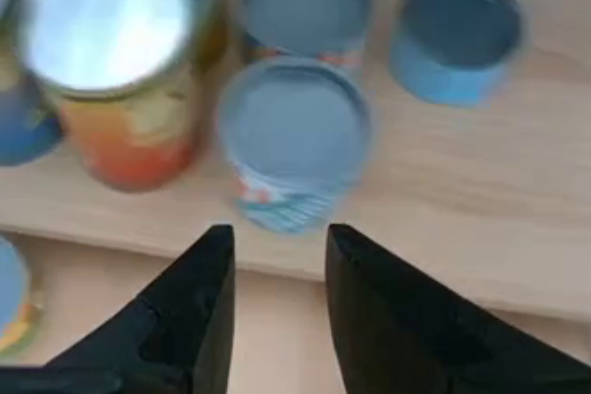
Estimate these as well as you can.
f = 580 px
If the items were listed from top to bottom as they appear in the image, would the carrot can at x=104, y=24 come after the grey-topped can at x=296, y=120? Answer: no
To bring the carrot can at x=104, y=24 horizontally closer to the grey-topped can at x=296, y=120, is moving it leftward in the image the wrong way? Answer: yes
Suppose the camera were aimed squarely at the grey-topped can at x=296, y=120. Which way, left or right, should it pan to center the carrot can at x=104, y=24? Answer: left
